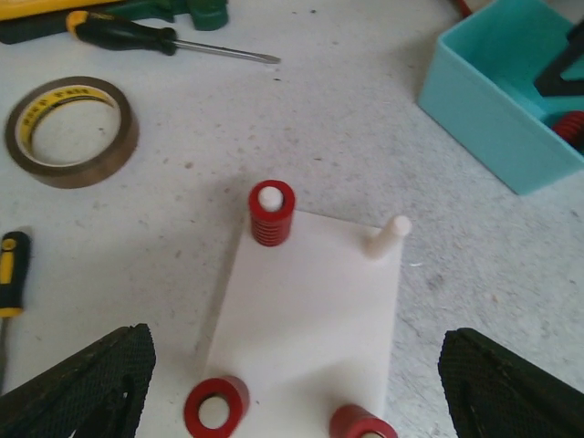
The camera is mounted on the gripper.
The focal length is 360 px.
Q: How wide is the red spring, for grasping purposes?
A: 2.6 centimetres wide.
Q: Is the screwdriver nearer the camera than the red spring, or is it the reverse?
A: The red spring sits closer.
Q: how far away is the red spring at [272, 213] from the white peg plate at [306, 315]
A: It comes to 8.4 centimetres.
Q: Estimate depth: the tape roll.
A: Maybe 30.8 centimetres.
